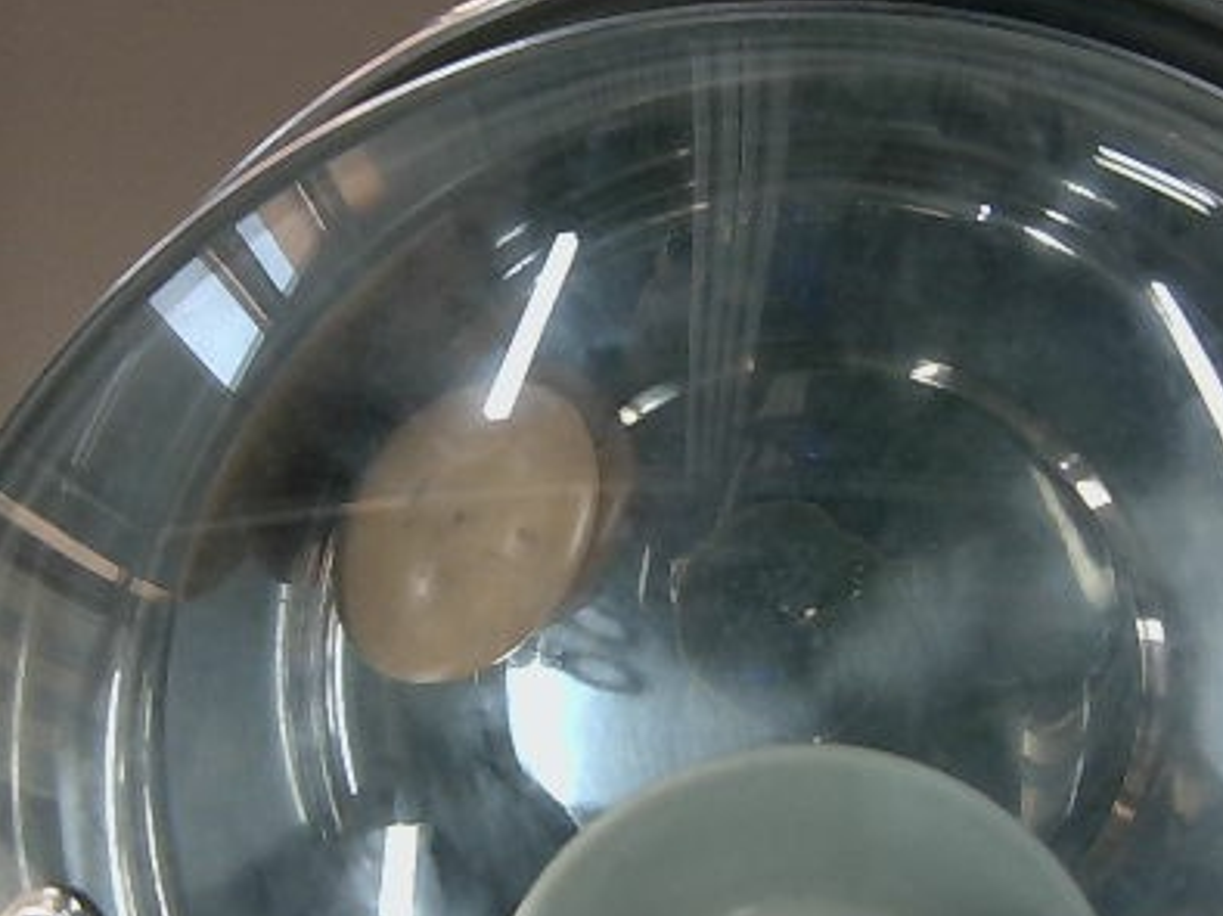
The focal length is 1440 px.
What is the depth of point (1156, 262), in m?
0.22
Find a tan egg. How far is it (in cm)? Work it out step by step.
Position in the image: (464, 535)
Opposite edges: (402, 677), (534, 386)
Span in the image = sqrt((534 - 402)**2 + (677 - 386)**2) = 320 px
True span ~ 5.7 cm
Depth = focal length * true span / span in the image = 1440 * 5.7 / 320 = 25.6 cm
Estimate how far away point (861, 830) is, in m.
0.16
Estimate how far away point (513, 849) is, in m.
0.27
